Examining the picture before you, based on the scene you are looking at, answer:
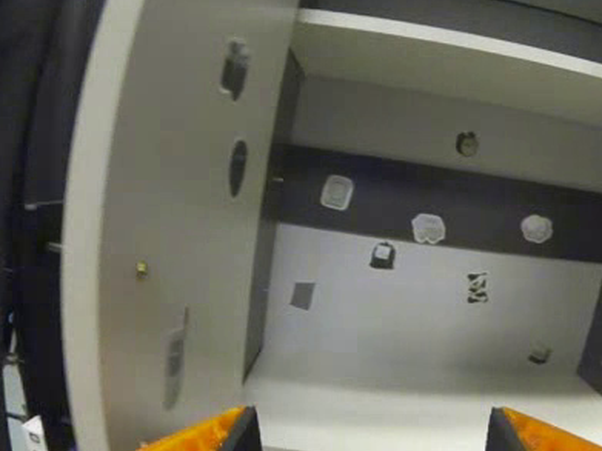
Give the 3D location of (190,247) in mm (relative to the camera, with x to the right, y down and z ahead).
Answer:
(-55, 12, 241)

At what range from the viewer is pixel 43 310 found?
658 millimetres

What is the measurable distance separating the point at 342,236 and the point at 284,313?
0.150 meters

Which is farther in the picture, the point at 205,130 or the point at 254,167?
the point at 254,167

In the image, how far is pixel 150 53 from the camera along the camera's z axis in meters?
0.153

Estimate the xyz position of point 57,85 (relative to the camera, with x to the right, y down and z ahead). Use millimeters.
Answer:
(-351, -214, 610)

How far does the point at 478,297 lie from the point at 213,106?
52.4 cm

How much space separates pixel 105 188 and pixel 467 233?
1.839 feet

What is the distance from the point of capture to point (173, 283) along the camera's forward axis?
22.2 centimetres

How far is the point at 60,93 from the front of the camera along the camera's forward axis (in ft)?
2.017

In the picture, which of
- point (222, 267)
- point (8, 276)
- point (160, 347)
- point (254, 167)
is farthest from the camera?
point (8, 276)

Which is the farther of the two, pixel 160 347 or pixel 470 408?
pixel 470 408

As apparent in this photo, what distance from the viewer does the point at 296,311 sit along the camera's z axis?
681 millimetres

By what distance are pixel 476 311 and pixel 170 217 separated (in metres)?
0.540

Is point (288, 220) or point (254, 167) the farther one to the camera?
point (288, 220)

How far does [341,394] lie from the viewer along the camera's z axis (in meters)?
0.543

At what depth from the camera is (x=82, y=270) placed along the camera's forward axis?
0.149m

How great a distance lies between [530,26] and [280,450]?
2.181 ft

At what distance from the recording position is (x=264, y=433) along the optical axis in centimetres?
43.8

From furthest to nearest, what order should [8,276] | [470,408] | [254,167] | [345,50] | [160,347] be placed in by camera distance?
[8,276]
[470,408]
[345,50]
[254,167]
[160,347]

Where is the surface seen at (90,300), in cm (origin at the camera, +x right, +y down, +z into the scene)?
(-7.0, 2.8, 15.0)

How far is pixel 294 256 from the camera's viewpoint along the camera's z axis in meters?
0.672

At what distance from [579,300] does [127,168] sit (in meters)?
0.655
